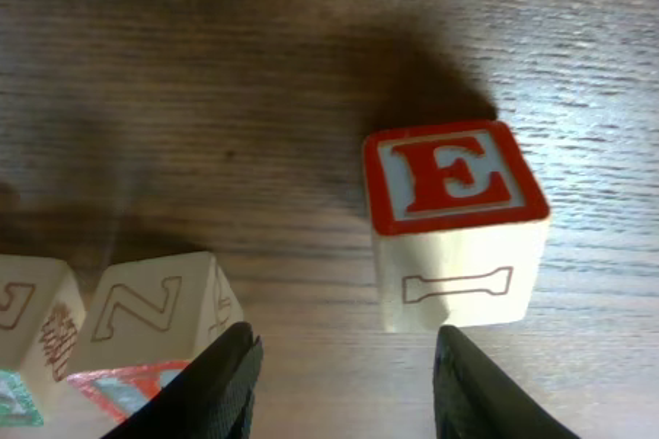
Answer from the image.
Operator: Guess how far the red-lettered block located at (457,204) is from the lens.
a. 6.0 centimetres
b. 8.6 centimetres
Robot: b
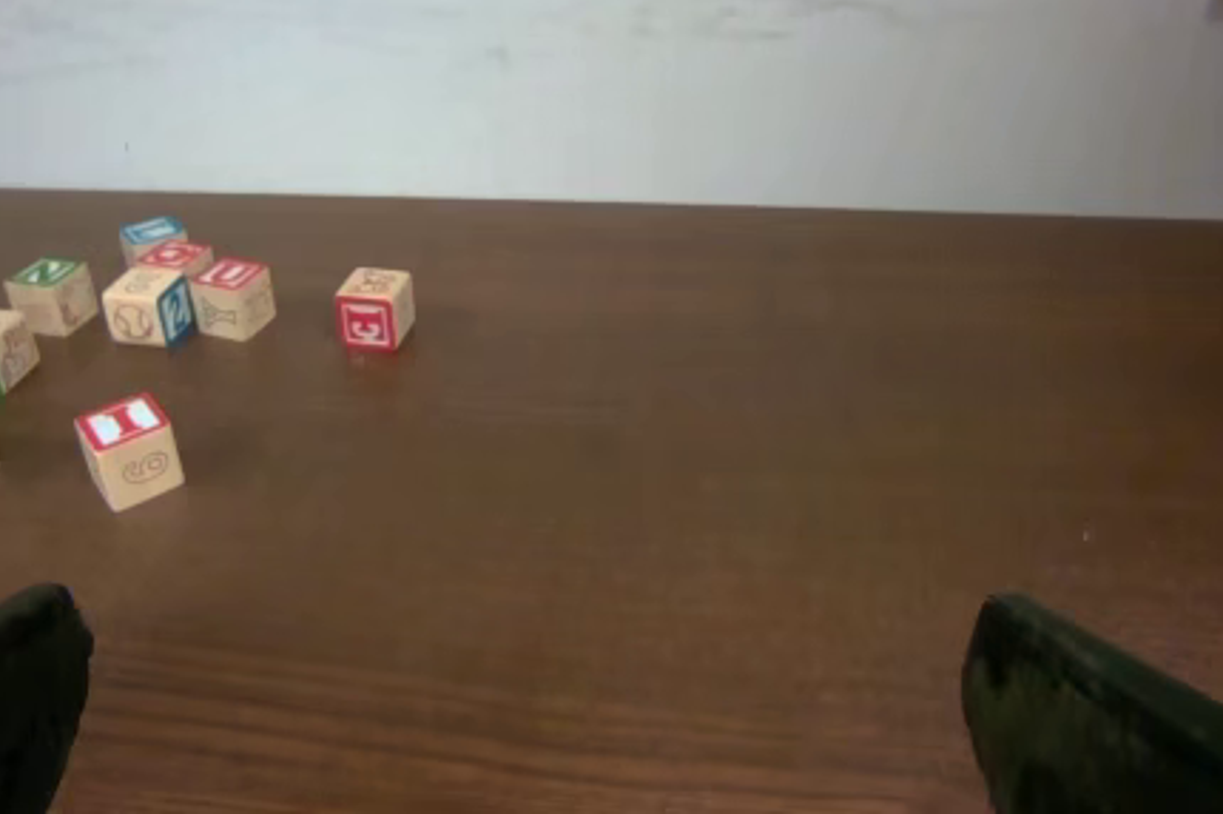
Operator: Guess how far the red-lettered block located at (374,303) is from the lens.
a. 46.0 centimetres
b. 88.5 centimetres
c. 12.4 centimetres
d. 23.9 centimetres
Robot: a
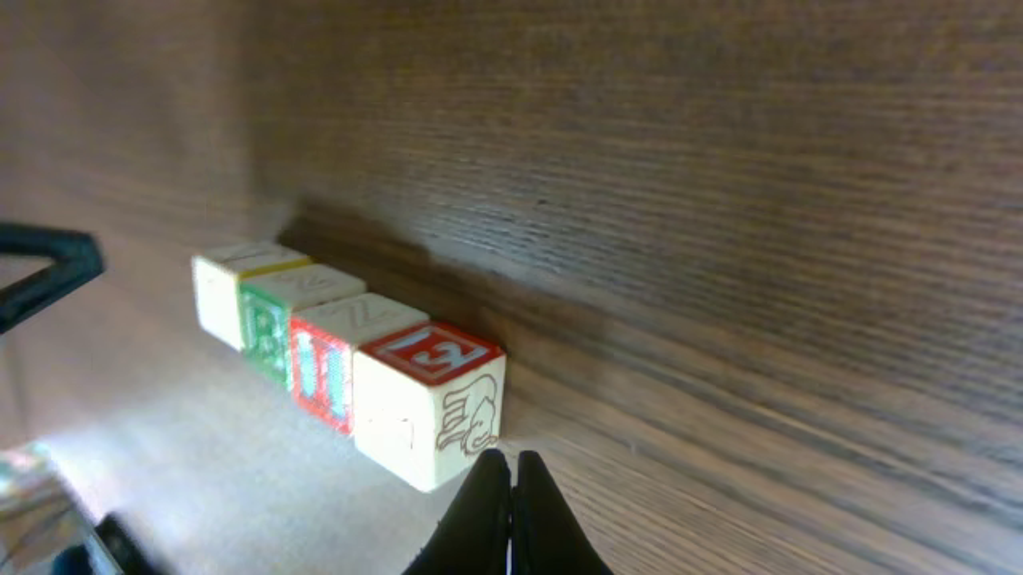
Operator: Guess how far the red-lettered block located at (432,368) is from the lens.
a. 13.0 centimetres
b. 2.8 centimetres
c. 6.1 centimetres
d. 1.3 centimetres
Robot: a
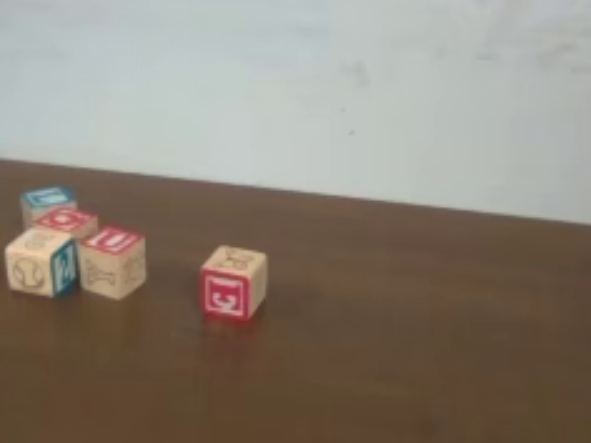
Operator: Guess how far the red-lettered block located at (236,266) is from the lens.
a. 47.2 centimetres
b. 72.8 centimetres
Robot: a
